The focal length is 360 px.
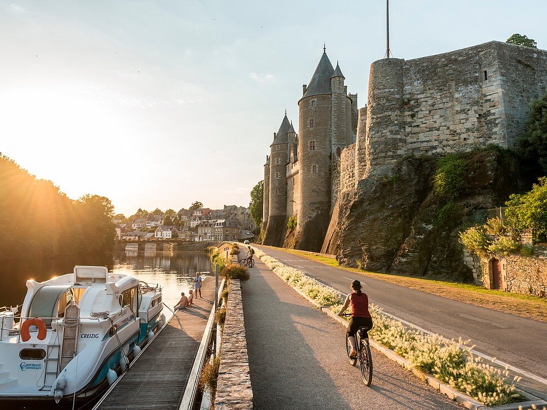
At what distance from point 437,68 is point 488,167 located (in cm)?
917

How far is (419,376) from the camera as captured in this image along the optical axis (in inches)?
250

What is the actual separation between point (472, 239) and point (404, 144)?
36.0ft

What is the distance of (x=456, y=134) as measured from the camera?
83.5 ft

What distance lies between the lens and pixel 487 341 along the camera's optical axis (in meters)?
8.50

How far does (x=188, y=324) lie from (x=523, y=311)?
43.1ft

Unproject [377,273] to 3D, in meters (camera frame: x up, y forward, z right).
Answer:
(-4.38, 23.12, 6.66)

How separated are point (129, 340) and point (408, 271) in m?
16.5

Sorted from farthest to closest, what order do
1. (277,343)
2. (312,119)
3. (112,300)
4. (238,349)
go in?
1. (312,119)
2. (112,300)
3. (277,343)
4. (238,349)

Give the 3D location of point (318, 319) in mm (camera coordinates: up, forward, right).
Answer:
(-3533, 11131, 1378)

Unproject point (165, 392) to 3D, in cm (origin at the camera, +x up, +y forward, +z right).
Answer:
(-459, 889, -263)

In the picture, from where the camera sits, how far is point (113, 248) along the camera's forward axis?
78.5 meters

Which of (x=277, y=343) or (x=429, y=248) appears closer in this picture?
(x=277, y=343)

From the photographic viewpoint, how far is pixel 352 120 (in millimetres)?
55124

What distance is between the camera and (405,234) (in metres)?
24.0

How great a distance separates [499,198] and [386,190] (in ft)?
23.8

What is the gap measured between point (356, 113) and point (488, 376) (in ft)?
181

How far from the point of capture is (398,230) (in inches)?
957

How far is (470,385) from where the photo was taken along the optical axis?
5.42 m

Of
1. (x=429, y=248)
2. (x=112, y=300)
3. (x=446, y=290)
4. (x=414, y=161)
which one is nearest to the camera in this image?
(x=112, y=300)

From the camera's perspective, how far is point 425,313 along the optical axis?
1162 centimetres

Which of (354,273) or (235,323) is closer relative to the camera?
(235,323)

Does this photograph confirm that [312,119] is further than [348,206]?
Yes
